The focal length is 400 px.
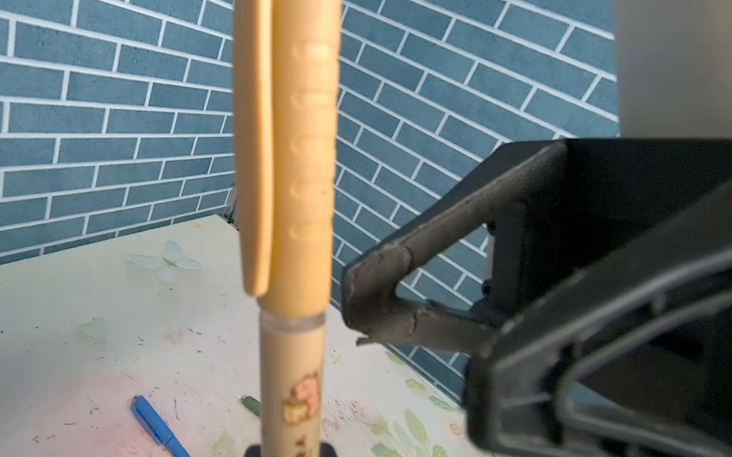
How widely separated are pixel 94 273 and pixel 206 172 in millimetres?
274

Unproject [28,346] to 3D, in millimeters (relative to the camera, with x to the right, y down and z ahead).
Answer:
(-370, 122, 381)

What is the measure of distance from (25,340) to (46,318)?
37 mm

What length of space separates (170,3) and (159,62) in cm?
7.2

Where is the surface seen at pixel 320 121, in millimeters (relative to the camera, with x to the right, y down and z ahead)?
(-7, -15, 58)

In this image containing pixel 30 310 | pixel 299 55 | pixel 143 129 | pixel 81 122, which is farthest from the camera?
pixel 143 129

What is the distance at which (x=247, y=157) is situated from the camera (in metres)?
0.058

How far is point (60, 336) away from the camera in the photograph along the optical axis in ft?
1.343

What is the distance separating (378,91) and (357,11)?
137 mm

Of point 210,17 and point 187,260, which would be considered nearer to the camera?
point 210,17

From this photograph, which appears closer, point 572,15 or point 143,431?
point 143,431

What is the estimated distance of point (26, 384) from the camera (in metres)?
0.352

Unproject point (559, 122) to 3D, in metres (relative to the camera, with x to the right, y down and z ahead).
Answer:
(0.271, -0.144, 0.648)

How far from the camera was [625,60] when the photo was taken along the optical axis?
13.1 cm

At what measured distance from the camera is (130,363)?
1.421 ft

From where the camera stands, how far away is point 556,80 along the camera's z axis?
64.0cm

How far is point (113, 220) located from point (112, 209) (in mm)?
22

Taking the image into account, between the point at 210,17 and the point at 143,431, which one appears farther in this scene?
the point at 210,17

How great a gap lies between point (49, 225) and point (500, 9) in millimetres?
713

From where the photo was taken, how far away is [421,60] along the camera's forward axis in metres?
0.694

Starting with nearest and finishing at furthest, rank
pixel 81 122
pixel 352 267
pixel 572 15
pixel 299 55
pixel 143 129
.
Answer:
1. pixel 299 55
2. pixel 352 267
3. pixel 81 122
4. pixel 143 129
5. pixel 572 15

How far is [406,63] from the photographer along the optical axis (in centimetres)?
70.1

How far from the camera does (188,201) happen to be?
71.5 cm
